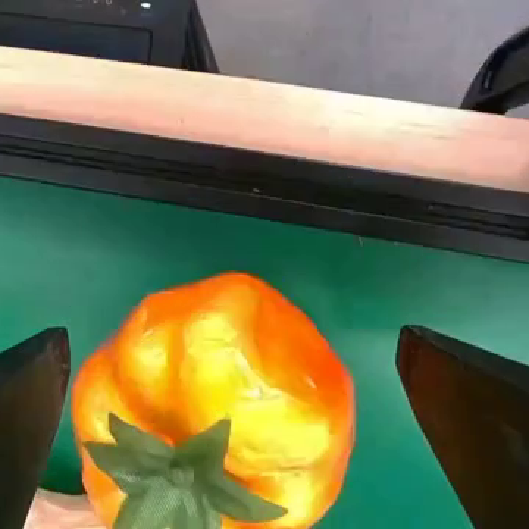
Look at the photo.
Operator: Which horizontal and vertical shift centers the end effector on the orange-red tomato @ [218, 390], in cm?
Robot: left by 0.5 and down by 1.2
